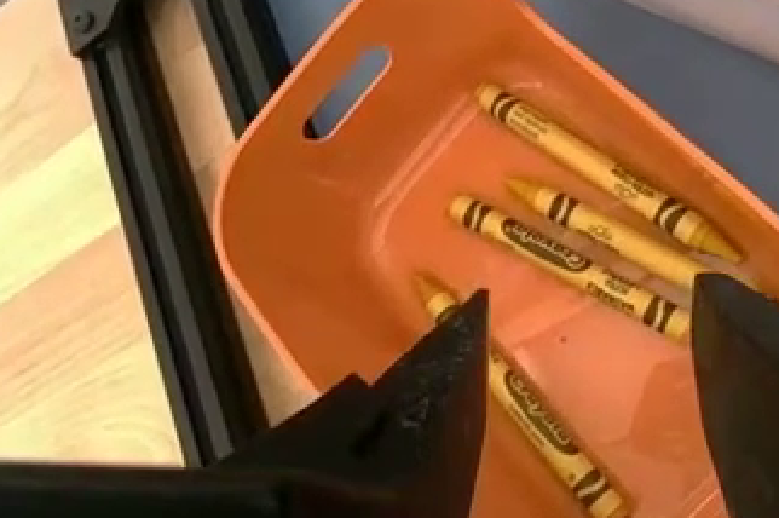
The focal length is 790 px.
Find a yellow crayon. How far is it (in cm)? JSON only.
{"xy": [681, 223], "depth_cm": 21.1}
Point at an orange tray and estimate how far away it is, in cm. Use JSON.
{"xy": [332, 204], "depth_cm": 23.9}
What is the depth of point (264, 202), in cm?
21.9
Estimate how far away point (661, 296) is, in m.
0.21
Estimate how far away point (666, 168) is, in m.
0.21
